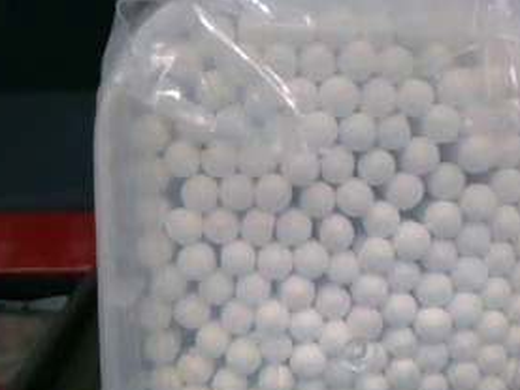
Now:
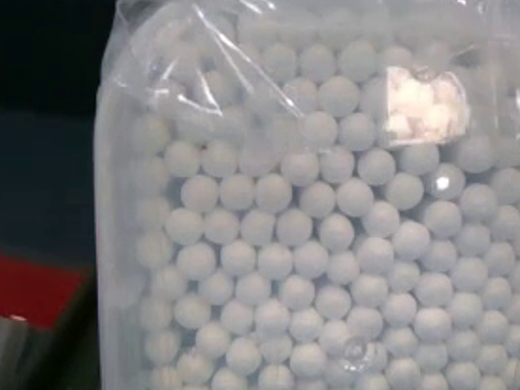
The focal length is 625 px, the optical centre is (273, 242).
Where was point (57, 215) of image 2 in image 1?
out of view
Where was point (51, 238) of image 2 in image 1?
out of view
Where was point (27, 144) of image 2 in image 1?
out of view
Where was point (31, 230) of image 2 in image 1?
out of view
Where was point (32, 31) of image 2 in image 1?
out of view
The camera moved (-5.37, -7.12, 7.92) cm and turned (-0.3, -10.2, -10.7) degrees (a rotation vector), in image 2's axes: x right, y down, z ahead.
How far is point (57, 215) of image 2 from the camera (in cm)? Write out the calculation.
Match in image 1: out of view, so can't triangulate
Depth ≈ 37.0 cm
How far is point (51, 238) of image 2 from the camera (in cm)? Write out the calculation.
Match in image 1: out of view, so can't triangulate
Depth ≈ 35.3 cm
